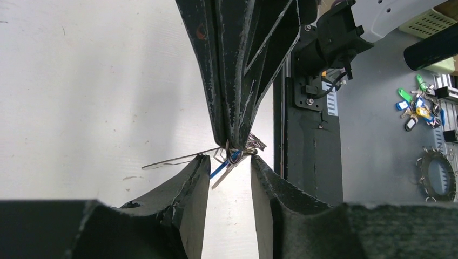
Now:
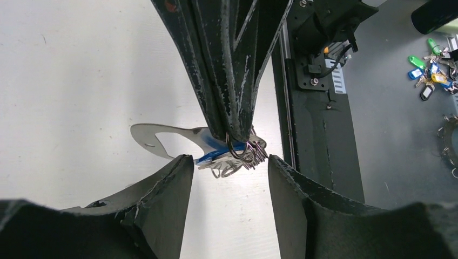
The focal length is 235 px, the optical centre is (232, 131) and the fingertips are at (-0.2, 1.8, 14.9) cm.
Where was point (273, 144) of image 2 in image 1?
[265, 155]
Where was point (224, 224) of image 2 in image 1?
[212, 225]
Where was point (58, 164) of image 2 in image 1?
[62, 150]
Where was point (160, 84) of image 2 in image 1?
[167, 86]
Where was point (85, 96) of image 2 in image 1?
[95, 89]
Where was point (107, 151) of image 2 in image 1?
[110, 144]
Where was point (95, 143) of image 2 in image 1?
[99, 134]
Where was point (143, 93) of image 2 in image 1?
[151, 92]
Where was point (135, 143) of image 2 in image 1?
[137, 138]
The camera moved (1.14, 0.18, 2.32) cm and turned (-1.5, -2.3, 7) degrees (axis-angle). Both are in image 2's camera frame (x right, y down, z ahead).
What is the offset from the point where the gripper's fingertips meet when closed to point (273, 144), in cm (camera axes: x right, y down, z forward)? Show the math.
Match in image 1: (265, 155)
Lens distortion: small
Corrected for the turn = (265, 155) rotated by (1.5, 2.3, -7) degrees = (277, 144)
Disparity in x = 277 - 273 = 4 px, too small to triangulate
Depth by eye ≈ 38.9 cm
Right of the camera = (x - centre x) * depth / focal length = (273 - 232) * 38.9 / 235 = 6.8 cm
Down from the camera = (y - centre y) * depth / focal length = (144 - 131) * 38.9 / 235 = 2.2 cm
From the fingertips = (right, down, depth) - fingertips = (6.8, 2.2, 38.9) - (-0.2, 1.8, 14.9) = (7.0, 0.4, 24.0) cm
Would closing now pinch that exact spot? no
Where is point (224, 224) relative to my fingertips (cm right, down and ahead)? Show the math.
Match in image 1: (212, 225)
Lens distortion: small
Corrected for the turn = (212, 225) rotated by (1.5, 2.3, -7) degrees = (233, 219)
Disparity in x = 233 - 224 = 9 px, too small to triangulate
Depth by eye ≈ 33.7 cm
Right of the camera ≈ -1.0 cm
Down from the camera ≈ 13.3 cm
From the fingertips = (right, down, depth) - fingertips = (-1.0, 13.3, 33.7) - (-0.2, 1.8, 14.9) = (-0.8, 11.5, 18.8) cm
Would closing now pinch that exact spot? no
